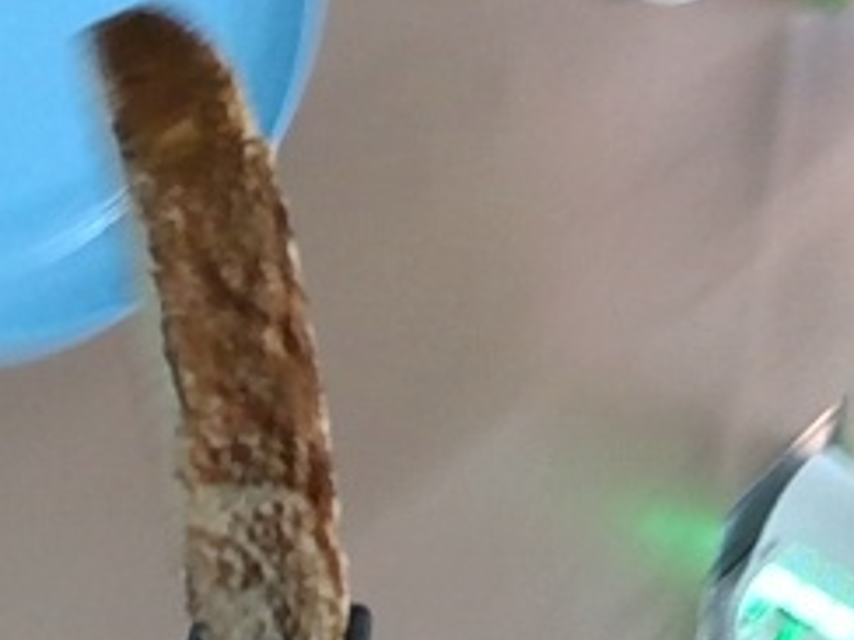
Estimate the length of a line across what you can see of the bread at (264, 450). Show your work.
Physical span ≈ 1.6 cm
Edge pixels: (175, 465), (331, 439)
Span in pixels = √((331 - 175)² + (465 - 439)²) = 158 px
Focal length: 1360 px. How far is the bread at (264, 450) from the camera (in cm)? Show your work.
Distance = focal length × physical span / span in pixels = 1360 × 1.6 / 158 = 13.8 cm
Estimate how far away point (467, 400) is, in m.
0.64
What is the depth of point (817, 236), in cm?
92.2
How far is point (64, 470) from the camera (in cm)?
45.5
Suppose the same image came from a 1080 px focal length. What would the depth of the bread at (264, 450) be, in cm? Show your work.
Distance = focal length × physical span / span in pixels = 1080 × 1.6 / 158 = 10.9 cm
